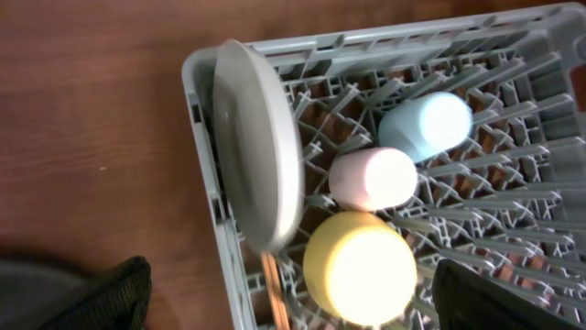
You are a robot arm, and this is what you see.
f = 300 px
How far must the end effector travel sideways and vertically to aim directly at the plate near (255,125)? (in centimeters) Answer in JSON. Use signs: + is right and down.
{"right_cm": -2.6, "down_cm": -0.7}
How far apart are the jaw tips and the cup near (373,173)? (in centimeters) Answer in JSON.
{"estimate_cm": 21.0}
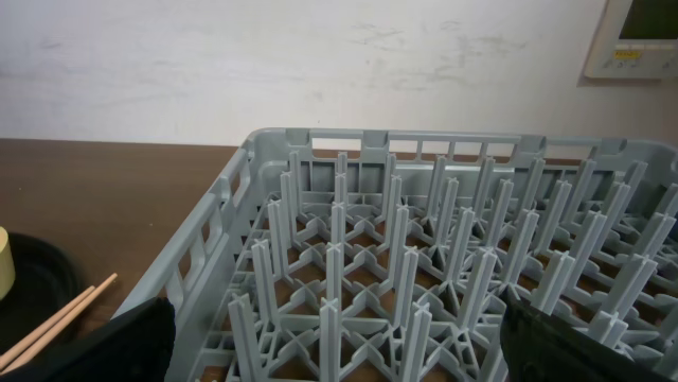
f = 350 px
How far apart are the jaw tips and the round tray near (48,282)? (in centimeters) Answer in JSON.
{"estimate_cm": 36.0}
